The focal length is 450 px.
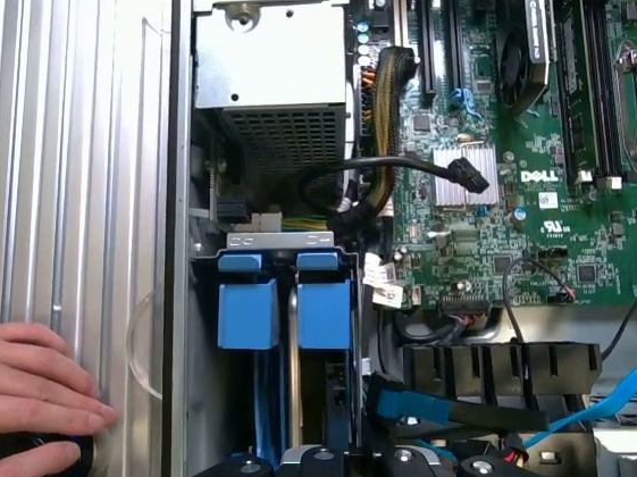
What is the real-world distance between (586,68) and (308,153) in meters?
0.211

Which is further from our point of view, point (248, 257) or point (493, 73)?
point (493, 73)

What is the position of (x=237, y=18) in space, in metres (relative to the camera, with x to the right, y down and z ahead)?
(-0.035, -0.094, 0.194)

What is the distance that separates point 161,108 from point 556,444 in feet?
1.194

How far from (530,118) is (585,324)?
0.157m

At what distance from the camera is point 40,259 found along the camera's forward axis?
0.358 metres

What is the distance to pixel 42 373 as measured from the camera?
298 mm

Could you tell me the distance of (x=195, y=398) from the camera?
19.4cm

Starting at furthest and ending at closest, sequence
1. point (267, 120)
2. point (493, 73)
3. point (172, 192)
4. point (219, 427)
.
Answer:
point (493, 73) > point (219, 427) > point (267, 120) > point (172, 192)

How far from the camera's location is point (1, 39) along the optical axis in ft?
1.283

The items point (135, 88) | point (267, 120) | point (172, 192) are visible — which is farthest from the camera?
point (135, 88)

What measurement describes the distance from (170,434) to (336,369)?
68 millimetres

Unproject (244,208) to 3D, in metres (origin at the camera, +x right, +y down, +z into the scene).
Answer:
(-0.034, -0.014, 0.205)

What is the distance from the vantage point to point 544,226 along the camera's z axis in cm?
32.0

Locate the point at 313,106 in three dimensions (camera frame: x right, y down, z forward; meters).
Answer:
(-0.002, -0.055, 0.186)

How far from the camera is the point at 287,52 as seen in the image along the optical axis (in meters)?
0.189

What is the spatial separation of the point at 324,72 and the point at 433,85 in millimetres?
172

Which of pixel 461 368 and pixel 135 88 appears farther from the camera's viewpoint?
pixel 135 88

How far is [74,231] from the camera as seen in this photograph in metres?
0.361

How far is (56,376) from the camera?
0.993 feet

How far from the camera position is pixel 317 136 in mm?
219

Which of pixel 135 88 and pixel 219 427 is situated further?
pixel 135 88

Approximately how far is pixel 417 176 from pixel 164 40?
0.799 feet
